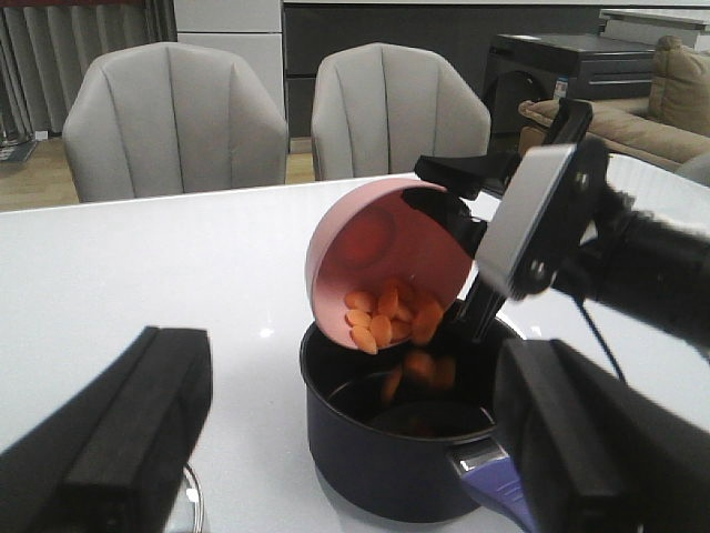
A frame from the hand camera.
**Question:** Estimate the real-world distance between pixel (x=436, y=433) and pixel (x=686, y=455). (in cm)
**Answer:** 38.9 centimeters

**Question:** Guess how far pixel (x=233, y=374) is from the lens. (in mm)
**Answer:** Roughly 491 millimeters.

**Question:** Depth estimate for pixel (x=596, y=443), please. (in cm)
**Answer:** 7.5 centimeters.

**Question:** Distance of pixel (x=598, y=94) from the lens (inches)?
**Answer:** 72.6 inches, roughly.

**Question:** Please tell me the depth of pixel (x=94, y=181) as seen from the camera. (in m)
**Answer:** Somewhere near 1.132 meters.

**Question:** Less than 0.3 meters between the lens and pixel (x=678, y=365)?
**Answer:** no

